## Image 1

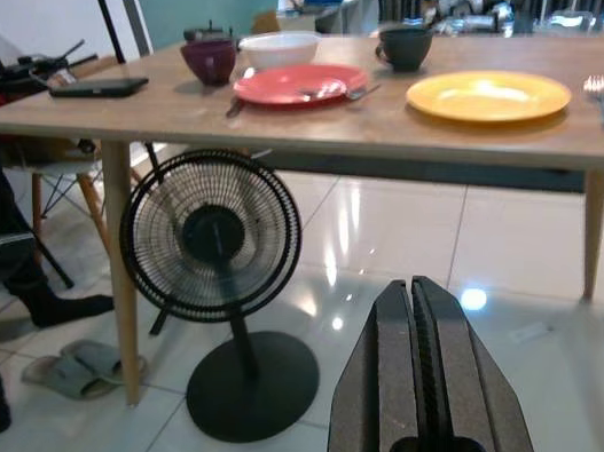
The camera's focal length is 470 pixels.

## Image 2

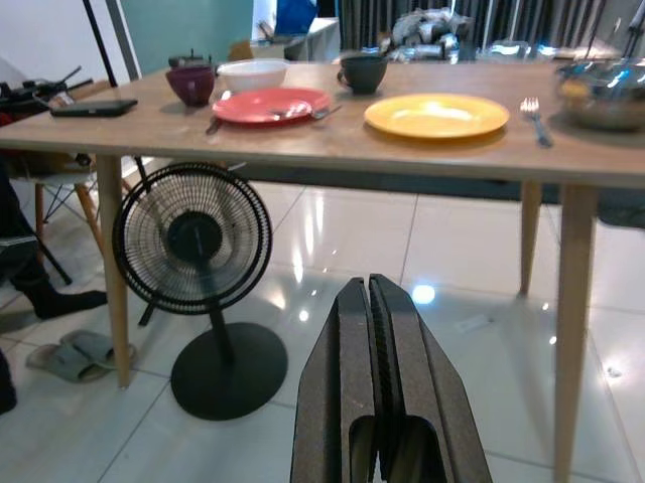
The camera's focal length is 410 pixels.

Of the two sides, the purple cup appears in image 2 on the left.
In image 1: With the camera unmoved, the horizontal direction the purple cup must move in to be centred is right.
